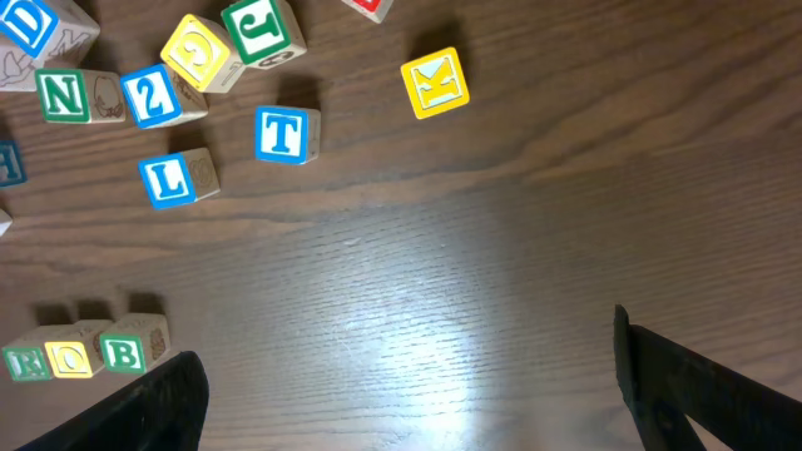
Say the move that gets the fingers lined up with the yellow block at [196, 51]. Left 11.2 cm / up 6.5 cm
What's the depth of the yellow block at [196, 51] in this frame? 22.2 cm
